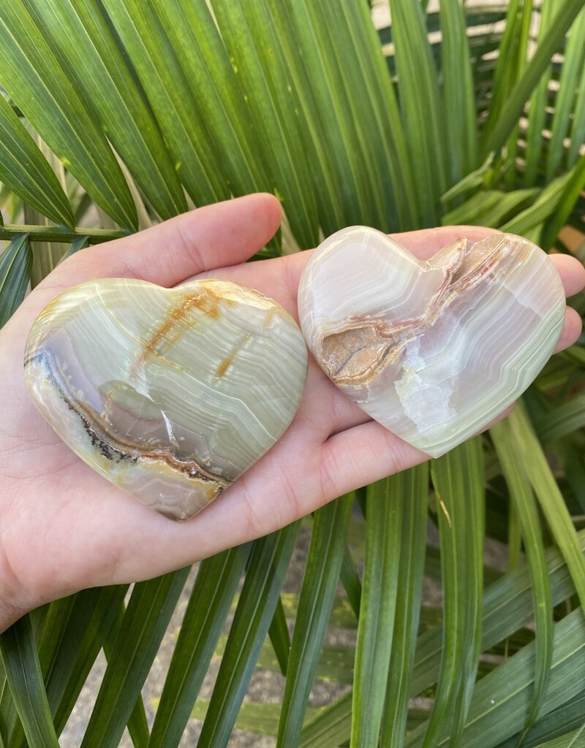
The depth at the pink banded calcite heart located at column 431, row 329 is 0.222 meters.
For the green banded calcite heart located at column 166, row 383 versus pixel column 341, row 171, the deeper object is pixel column 341, row 171.
The distance between the lens and pixel column 331, row 104 is 0.248 meters.
Seen from the camera, pixel column 160, row 39 lies at a depth of 0.224 meters.
The camera sees pixel column 159, row 242 at a depth of 0.236 meters.
The segment joining the pink banded calcite heart located at column 431, row 329 and the green banded calcite heart located at column 166, row 383 has a length of 0.071 meters.
The direct distance between pixel column 341, row 171 and pixel column 160, row 39 works out to 0.066 meters.
